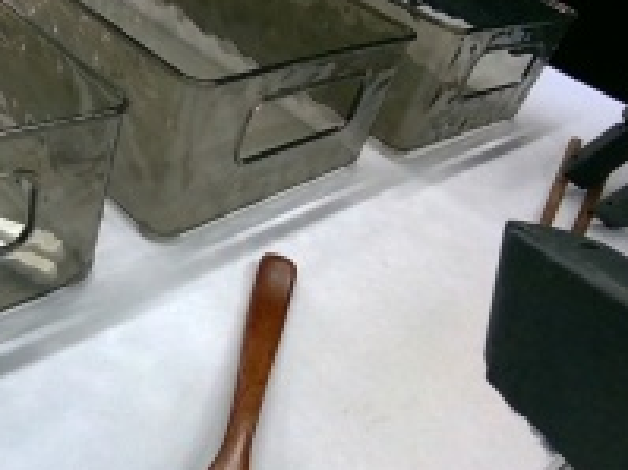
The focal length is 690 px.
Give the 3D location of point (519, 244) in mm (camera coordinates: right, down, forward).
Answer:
(28, 1, 104)

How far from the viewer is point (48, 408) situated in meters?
0.203

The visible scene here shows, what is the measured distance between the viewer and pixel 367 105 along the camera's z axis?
13.59 inches

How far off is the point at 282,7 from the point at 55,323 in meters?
0.246

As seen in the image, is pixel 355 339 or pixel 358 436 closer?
pixel 358 436

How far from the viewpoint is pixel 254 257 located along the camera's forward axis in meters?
0.296

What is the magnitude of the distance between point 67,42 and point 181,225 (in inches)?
3.59

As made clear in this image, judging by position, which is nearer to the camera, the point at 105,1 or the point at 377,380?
the point at 377,380

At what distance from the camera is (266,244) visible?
0.305 meters

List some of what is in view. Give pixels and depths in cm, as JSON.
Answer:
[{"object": "wooden spoon", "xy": [225, 462], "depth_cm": 20.0}]

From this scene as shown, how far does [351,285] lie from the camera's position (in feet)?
0.994

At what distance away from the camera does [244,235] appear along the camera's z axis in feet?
1.001

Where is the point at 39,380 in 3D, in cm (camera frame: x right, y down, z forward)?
(-8.8, 4.7, 20.9)

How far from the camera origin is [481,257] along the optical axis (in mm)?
353

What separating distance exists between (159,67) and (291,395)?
126 millimetres

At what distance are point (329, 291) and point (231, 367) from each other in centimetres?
6.6

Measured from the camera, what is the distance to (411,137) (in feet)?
1.313

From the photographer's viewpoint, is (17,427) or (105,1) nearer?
(17,427)
